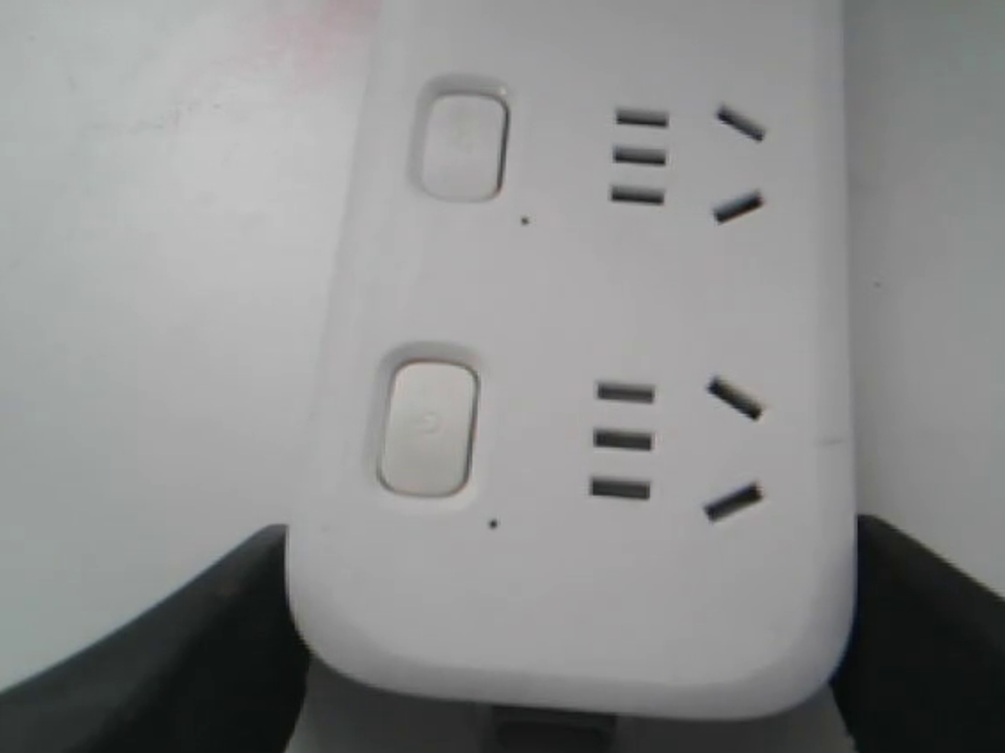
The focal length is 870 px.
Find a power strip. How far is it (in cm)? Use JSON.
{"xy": [577, 487], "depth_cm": 9.8}
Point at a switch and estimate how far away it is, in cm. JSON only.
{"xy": [428, 434], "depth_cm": 10.0}
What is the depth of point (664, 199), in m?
0.110
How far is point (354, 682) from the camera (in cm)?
12.3
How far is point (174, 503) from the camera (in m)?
0.133
